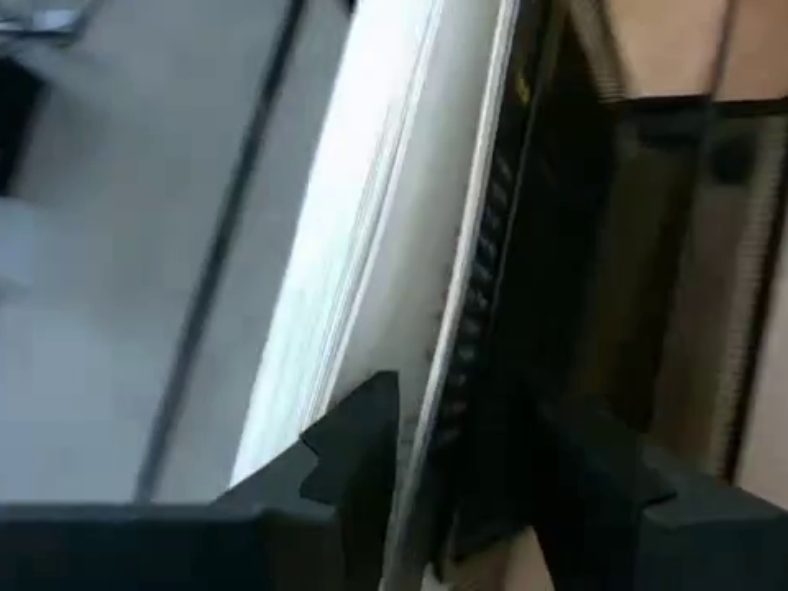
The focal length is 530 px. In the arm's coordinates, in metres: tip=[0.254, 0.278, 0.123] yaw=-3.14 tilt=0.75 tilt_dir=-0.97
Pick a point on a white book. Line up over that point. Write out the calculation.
White book: at (370, 247)
Where the gripper would land: (462, 396)
Offset right in the picture ≈ -0.009 m
Offset up in the picture ≈ 0.028 m
Picture right, in the arm's axes = (cos(yaw), sin(yaw)) = (cos(-3.14), sin(-3.14)) = (-1.000, -0.002)
Picture up, in the arm's axes = (-sin(yaw), cos(yaw)) = (0.002, -1.000)
Move = offset right × picture right + offset up × picture up = -0.009 × (-1.000, -0.002) + 0.028 × (0.002, -1.000) = (0.009, -0.028) m
Target = tip + move = (0.254, 0.278) + (0.009, -0.028) = (0.263, 0.250) m
Length of the move = √(0.009² + (-0.028)²) = 0.029 m
Already lined up (within 0.02 m)? 0.029 ≥ 0.02, so no
